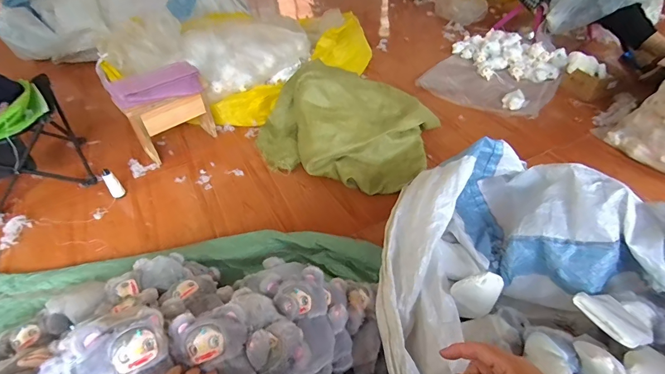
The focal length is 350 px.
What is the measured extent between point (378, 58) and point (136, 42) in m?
1.158

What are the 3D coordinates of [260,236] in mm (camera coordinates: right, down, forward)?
(-192, 131, 941)

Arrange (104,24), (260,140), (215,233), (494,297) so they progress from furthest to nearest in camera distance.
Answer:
(104,24), (260,140), (215,233), (494,297)

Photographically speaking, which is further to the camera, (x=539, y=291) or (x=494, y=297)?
(x=539, y=291)

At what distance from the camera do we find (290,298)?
2.139 ft

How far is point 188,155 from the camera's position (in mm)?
1340

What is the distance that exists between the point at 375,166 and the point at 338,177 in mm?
152

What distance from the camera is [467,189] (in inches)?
40.21

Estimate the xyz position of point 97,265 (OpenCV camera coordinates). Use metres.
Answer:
(-0.657, 0.219, 0.989)

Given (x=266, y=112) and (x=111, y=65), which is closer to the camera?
(x=266, y=112)

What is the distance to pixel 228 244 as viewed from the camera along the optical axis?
0.945 meters

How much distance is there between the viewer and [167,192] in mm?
1196

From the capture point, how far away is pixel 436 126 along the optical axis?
55.84 inches

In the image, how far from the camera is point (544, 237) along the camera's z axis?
2.533 feet

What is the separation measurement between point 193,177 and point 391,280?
0.844 m

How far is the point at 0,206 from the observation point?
46.52 inches

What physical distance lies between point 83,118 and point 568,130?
82.16 inches

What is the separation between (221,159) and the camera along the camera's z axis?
132.5cm

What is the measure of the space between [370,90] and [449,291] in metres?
0.864

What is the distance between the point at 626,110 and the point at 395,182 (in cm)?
93.8

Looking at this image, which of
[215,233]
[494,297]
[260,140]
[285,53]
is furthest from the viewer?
[285,53]

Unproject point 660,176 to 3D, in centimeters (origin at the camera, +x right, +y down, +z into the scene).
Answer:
(109.3, -3.6, 117.6)

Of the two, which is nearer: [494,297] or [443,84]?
[494,297]
